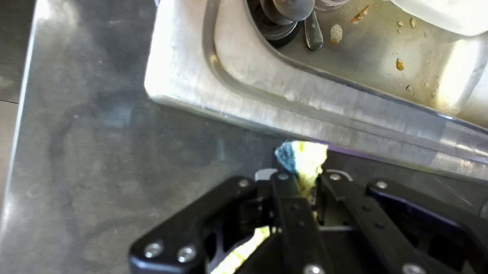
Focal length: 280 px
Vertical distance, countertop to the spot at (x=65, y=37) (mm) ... 0
